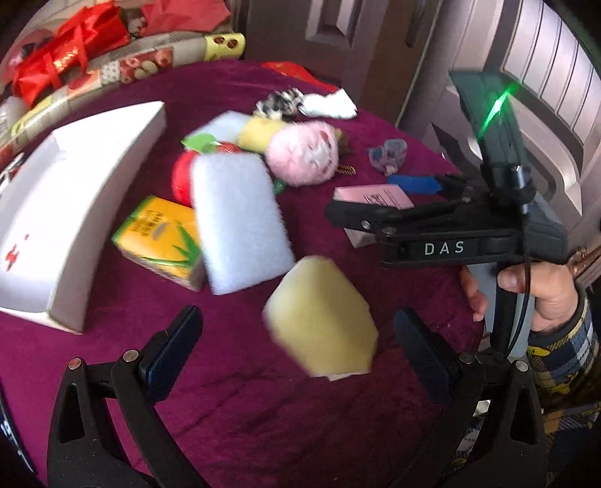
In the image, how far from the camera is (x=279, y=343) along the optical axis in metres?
0.136

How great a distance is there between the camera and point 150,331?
0.123 metres

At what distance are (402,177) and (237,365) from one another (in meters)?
0.221

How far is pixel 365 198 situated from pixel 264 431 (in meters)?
0.188

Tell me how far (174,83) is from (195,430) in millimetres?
599

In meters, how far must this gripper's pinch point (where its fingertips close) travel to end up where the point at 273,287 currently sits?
0.033

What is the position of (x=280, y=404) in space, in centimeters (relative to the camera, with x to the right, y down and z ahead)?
(-1.0, 9.3, 11.3)

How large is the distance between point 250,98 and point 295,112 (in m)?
0.141

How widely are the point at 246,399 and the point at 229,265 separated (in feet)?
0.264

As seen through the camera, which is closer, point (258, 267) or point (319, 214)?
point (258, 267)

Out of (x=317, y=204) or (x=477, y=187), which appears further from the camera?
(x=317, y=204)

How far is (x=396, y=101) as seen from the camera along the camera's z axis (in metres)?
0.442

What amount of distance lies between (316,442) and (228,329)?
9.2 cm

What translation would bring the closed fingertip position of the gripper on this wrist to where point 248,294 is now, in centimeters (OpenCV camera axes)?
(-3.3, -0.2, 2.1)

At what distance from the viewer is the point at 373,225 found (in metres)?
0.128

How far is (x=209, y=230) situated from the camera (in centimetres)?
12.5

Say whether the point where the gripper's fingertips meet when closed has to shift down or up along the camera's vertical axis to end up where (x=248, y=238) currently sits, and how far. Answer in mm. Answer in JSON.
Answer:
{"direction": "up", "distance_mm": 39}

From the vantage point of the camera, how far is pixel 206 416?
10.0 centimetres

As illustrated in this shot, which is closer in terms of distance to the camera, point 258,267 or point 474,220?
point 474,220

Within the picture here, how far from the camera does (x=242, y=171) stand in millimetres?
144

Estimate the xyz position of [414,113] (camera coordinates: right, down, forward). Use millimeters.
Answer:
(336, -377, 520)

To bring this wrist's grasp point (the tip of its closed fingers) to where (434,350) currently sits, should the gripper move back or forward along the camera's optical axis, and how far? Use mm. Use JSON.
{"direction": "back", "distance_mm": 62}

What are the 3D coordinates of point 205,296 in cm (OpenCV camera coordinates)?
(-6.2, 3.4, 14.5)

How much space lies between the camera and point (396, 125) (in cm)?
49.1

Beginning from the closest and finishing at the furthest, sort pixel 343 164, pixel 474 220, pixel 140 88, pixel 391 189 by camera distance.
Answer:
pixel 474 220, pixel 391 189, pixel 343 164, pixel 140 88

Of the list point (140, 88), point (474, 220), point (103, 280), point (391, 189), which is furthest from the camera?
point (140, 88)

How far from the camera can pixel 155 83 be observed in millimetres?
378
